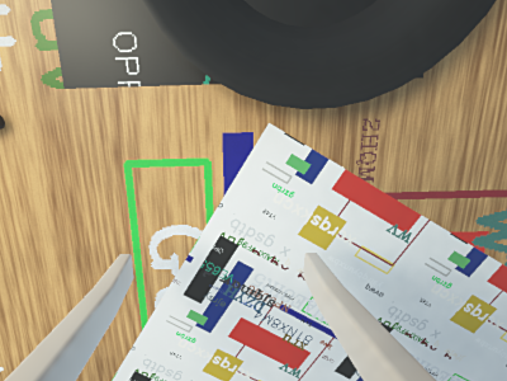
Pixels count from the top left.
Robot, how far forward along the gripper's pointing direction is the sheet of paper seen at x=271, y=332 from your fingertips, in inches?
1.3 in
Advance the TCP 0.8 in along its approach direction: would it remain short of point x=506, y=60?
yes
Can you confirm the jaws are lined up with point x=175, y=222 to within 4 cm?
yes
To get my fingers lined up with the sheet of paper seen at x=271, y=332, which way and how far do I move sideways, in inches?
right: 1.2 in
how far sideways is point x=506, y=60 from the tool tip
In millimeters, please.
right: 127 mm
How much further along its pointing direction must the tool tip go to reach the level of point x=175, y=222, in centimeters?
3.5 cm
